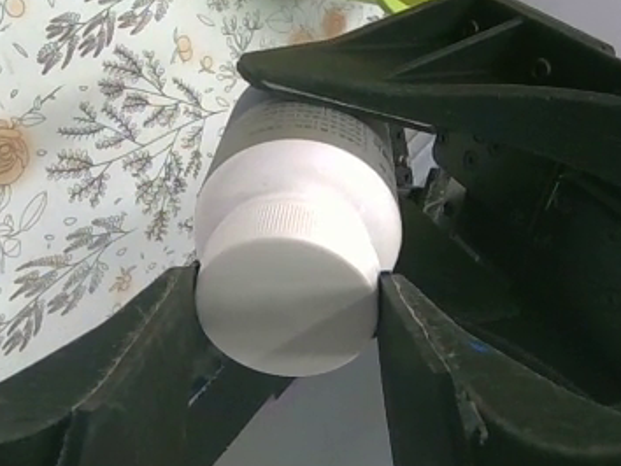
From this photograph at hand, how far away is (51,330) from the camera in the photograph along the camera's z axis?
33.0 cm

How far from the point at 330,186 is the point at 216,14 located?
0.873 ft

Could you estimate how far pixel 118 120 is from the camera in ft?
1.118

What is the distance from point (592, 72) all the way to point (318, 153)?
0.251 feet

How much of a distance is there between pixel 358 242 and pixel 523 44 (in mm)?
88

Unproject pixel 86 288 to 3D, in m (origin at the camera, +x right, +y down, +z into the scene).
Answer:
(-0.112, 0.028, 0.343)

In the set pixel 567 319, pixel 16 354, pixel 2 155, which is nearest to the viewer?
pixel 567 319

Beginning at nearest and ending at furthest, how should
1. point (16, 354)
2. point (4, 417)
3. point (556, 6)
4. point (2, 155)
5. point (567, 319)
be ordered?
point (4, 417) → point (567, 319) → point (2, 155) → point (16, 354) → point (556, 6)

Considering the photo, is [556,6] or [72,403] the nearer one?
[72,403]

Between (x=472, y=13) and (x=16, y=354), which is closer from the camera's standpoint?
(x=472, y=13)

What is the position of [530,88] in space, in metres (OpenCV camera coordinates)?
(0.052, -0.034, 0.162)

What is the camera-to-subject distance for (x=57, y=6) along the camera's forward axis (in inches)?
11.93

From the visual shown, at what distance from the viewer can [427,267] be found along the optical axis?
21.2 centimetres

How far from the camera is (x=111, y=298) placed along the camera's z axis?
0.357 meters

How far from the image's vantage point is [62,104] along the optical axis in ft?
1.030

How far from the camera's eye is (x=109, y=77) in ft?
1.091

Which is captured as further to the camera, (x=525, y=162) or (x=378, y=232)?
(x=525, y=162)

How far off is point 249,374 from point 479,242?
0.268 m

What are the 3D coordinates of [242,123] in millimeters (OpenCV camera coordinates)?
(-17, -28, 172)

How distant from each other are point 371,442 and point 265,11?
0.390m

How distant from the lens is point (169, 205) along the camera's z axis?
1.241 feet

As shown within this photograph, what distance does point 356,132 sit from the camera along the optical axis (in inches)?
6.58

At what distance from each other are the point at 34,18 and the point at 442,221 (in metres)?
0.198
